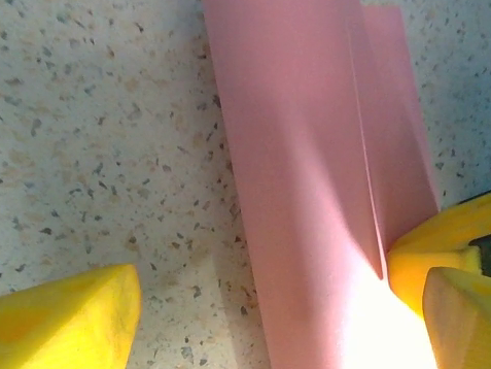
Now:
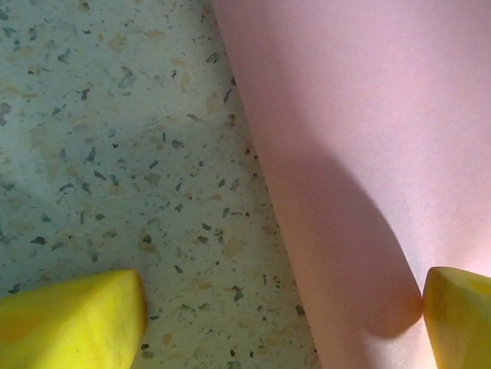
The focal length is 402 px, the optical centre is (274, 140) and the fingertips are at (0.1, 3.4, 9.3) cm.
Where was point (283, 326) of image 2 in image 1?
[229, 322]
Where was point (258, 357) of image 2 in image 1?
[207, 345]
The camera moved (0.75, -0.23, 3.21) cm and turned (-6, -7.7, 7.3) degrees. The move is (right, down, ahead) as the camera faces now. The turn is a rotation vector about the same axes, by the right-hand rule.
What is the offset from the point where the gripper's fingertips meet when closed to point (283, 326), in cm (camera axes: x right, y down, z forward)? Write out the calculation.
In image 1: (229, 322)
Lens distortion: small
With the camera's turn undone = (229, 322) rotated by (6, 7.7, -7.3) degrees = (304, 274)
Disparity in y = 274 - 326 = -52 px
Pixels from centre = 274 - 140 = 134 px
Depth = (focal length * move down - pixels from centre * move ahead) / disparity = (402 * (-0.23) - 134 * 3.21) / (-52) = (-92.46 - 430.14) / (-52) = -522.6 / (-52) = 10.1 cm
Right of the camera = (x - centre x) * depth / focal length = (283 - 274) * 10.1 / 402 = 0.2 cm
Down from the camera = (y - centre y) * depth / focal length = (326 - 140) * 10.1 / 402 = 4.7 cm
From the fingertips = (right, down, depth) - fingertips = (0.2, 4.7, 10.1) - (0.1, 3.4, 9.3) = (0.1, 1.3, 0.8) cm
Between the fingers? maybe
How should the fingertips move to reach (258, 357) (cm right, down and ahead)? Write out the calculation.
In image 1: (207, 345)
Lens distortion: small
With the camera's turn undone = (207, 345) rotated by (6, 7.7, -7.3) degrees = (286, 296)
Disparity in y = 296 - 357 = -61 px
Pixels from centre = 296 - 140 = 156 px
Depth = (focal length * move down - pixels from centre * move ahead) / disparity = (402 * (-0.23) - 156 * 3.21) / (-61) = (-92.46 - 500.76) / (-61) = -593.22 / (-61) = 9.7 cm
Right of the camera = (x - centre x) * depth / focal length = (258 - 274) * 9.7 / 402 = -0.4 cm
Down from the camera = (y - centre y) * depth / focal length = (357 - 140) * 9.7 / 402 = 5.2 cm
From the fingertips = (right, down, depth) - fingertips = (-0.4, 5.2, 9.7) - (0.1, 3.4, 9.3) = (-0.5, 1.8, 0.4) cm
Between the fingers? no
